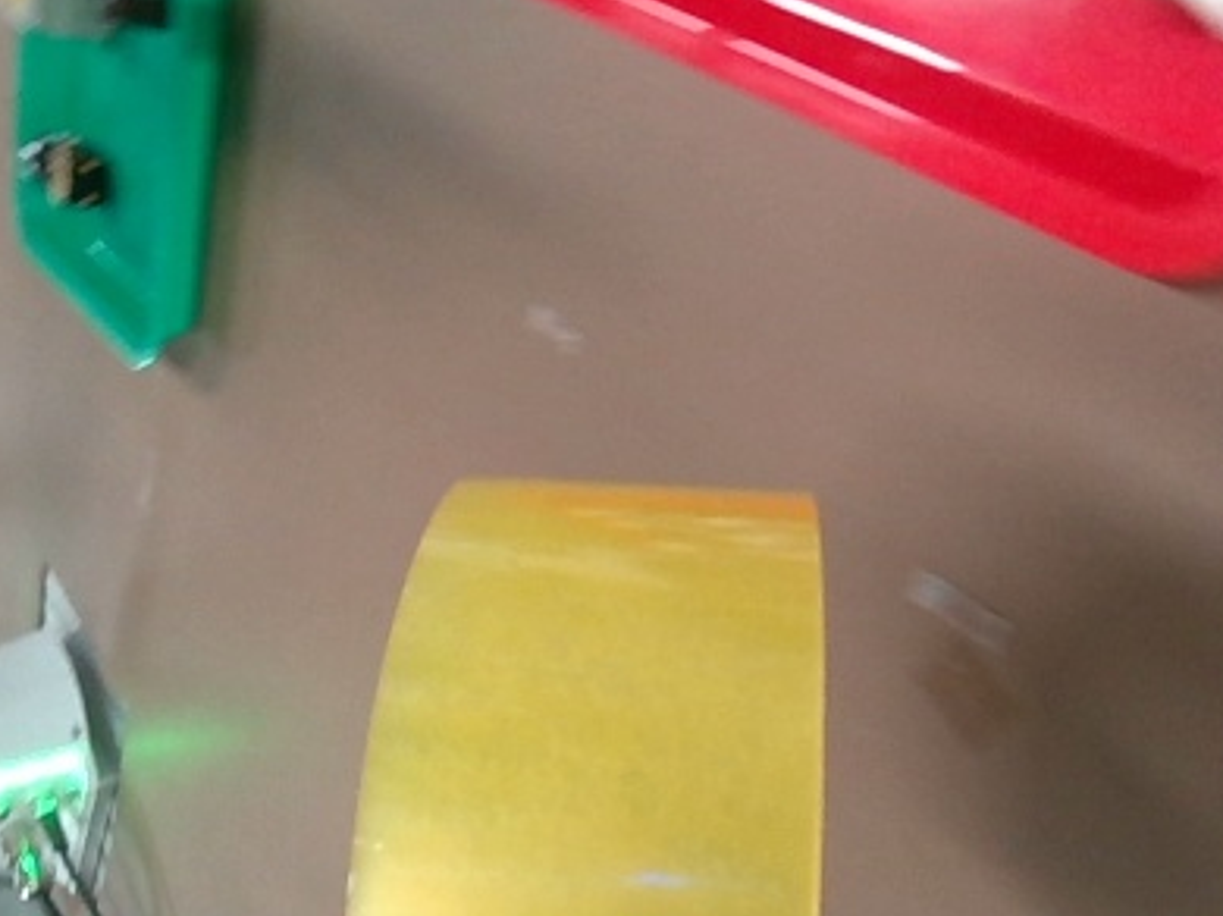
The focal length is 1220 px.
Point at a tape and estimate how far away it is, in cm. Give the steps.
Pixel: (587, 836)
Opposite edges: (353, 881), (817, 897)
Apparent size = √((817 − 353)² + (897 − 881)²) = 464 px
True size ≈ 4.9 cm
Depth = focal length × true size / apparent size = 1220 × 4.9 / 464 = 12.9 cm
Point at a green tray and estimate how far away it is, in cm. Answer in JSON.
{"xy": [136, 95], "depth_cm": 74.4}
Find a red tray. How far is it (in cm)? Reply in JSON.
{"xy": [1005, 64], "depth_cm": 32.9}
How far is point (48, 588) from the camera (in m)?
1.02
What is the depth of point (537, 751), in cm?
13.1
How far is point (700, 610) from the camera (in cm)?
14.1
